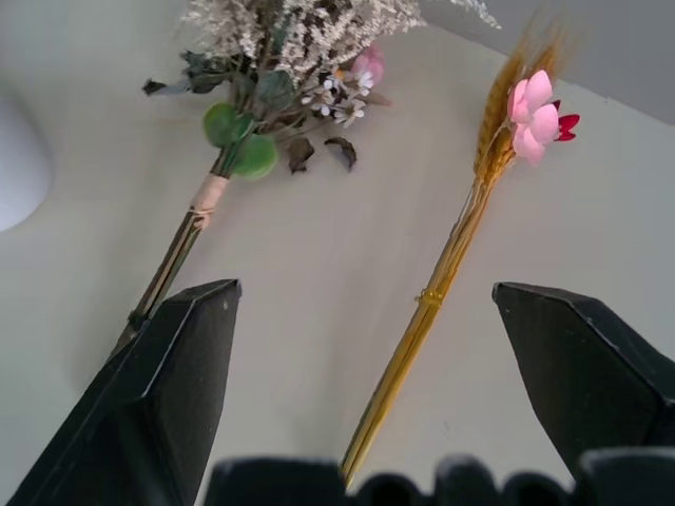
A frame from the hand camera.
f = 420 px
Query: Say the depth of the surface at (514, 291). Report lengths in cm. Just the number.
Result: 9.7
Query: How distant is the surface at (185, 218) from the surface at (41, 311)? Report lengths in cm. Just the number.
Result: 8.6
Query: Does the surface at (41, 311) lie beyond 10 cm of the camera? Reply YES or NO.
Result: YES
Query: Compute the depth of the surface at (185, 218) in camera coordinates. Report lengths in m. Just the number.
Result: 0.220
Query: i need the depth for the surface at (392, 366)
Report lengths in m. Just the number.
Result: 0.226
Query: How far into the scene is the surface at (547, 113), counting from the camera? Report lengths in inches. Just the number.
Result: 9.2
